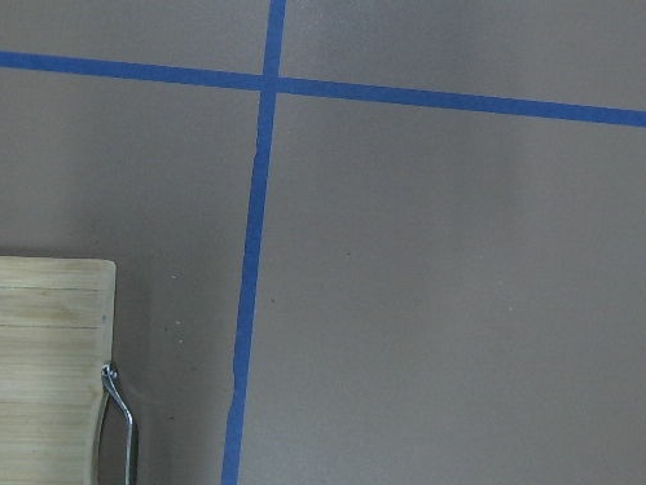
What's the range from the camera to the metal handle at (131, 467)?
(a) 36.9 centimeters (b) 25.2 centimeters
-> a
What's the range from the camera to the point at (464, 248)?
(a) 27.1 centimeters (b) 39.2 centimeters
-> b
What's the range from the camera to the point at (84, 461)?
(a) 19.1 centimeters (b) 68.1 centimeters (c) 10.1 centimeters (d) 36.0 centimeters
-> d
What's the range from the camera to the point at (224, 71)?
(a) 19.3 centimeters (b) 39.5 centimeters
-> b
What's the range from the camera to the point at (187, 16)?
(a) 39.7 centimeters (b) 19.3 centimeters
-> a
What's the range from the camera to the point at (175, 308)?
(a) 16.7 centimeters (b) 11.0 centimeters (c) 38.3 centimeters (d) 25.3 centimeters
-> c
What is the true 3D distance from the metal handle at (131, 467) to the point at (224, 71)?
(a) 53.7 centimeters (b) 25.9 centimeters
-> b
